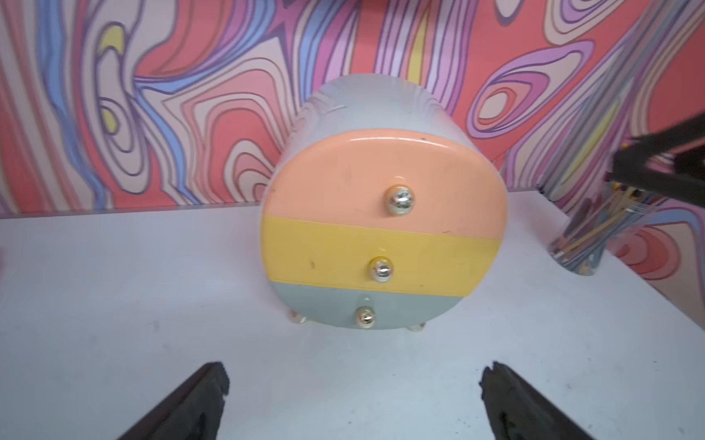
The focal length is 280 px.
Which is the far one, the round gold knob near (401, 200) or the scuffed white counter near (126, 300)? the scuffed white counter
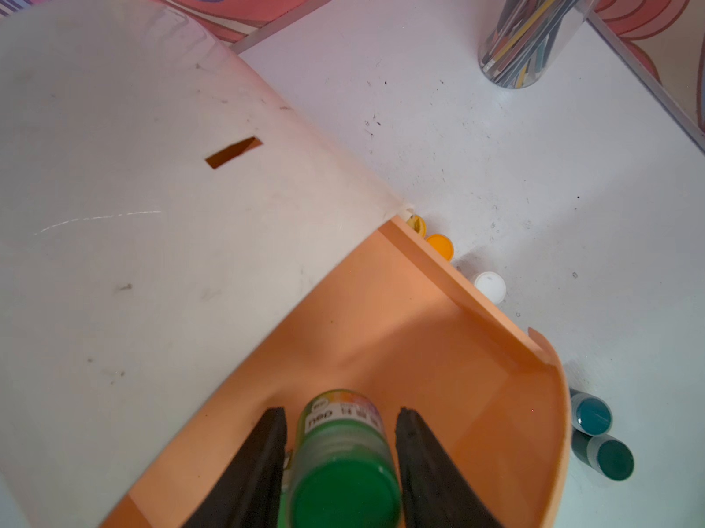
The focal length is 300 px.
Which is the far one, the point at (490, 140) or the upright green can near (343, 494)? the point at (490, 140)
